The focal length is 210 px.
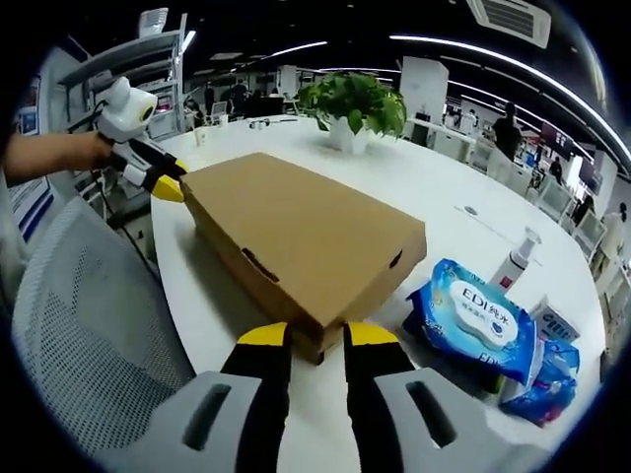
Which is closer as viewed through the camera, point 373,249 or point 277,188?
point 373,249

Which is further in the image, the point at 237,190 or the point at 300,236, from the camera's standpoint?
the point at 237,190

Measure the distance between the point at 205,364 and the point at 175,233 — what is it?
23.8 cm

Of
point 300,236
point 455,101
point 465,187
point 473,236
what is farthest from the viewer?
point 455,101

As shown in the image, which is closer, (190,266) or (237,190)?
(237,190)

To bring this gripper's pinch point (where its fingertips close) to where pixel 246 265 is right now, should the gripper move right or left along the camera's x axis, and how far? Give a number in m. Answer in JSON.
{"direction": "left", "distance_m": 0.062}

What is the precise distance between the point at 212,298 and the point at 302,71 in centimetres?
706.2

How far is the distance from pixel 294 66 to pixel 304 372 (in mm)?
7188

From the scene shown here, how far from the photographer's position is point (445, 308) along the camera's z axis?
0.166m

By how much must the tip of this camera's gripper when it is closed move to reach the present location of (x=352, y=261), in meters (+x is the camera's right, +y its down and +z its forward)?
(0.013, -0.036, 0.009)

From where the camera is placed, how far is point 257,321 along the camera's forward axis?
195 millimetres

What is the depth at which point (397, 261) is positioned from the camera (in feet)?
0.494

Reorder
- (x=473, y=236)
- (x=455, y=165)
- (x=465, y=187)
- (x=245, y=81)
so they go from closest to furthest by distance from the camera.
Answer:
(x=473, y=236) → (x=465, y=187) → (x=455, y=165) → (x=245, y=81)

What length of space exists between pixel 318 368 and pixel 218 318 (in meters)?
0.116

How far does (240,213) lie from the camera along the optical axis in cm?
18.1

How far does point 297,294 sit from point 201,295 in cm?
16.4

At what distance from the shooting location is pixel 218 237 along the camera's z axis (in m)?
0.179

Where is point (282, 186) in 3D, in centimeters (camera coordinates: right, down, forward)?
(-3.8, -5.1, 22.6)

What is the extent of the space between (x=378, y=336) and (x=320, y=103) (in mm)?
659

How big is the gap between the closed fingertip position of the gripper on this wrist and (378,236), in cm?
7.2

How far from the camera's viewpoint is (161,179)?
20.3 centimetres

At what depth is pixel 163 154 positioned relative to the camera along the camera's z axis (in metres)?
0.232

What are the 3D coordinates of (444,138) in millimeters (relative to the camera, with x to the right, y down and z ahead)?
(1846, -1368, 2374)

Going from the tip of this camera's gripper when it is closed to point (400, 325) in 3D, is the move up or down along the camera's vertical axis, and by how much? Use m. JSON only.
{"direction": "down", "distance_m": 0.045}

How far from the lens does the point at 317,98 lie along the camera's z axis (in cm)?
56.1

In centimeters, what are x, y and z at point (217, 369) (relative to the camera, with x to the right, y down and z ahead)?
(-9.3, 12.8, 14.8)

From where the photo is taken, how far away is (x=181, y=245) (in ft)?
0.901
